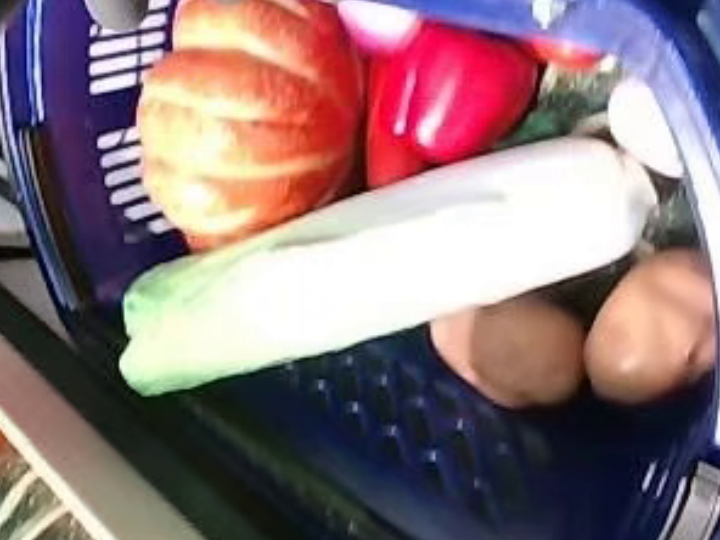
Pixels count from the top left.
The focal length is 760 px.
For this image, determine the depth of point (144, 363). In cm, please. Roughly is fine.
45 cm.

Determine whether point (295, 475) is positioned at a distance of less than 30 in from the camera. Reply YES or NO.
YES.

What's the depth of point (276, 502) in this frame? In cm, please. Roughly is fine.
44 cm.

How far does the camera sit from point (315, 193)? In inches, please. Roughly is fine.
20 in.

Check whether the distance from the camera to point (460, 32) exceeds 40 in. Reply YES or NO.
NO.

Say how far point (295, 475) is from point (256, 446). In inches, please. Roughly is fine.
1 in.

